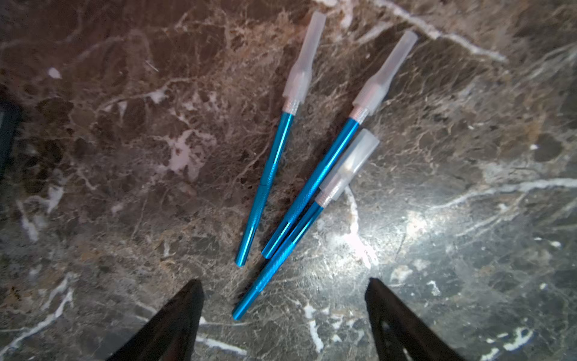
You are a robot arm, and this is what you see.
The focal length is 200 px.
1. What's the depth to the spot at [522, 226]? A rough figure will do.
Somewhere near 0.13 m.
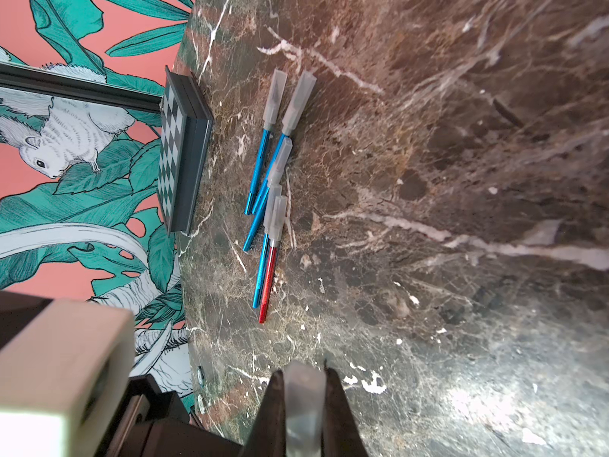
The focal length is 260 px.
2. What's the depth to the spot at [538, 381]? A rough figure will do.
Somewhere near 0.11 m.
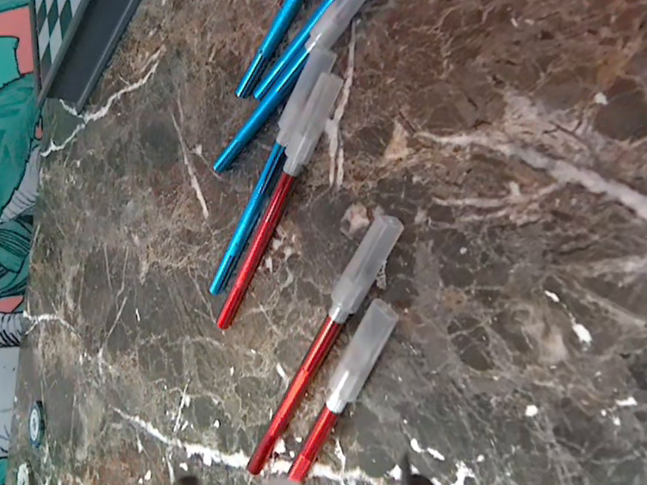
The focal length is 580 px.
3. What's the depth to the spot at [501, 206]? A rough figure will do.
Somewhere near 0.20 m.
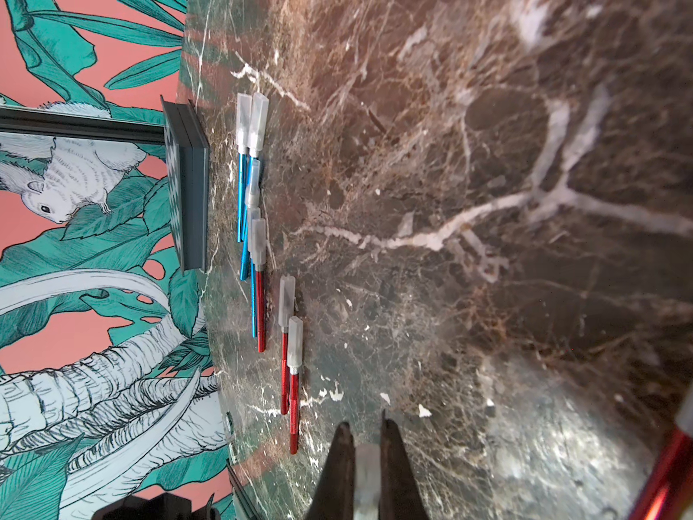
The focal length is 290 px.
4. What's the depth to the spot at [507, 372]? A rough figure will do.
Somewhere near 0.10 m.
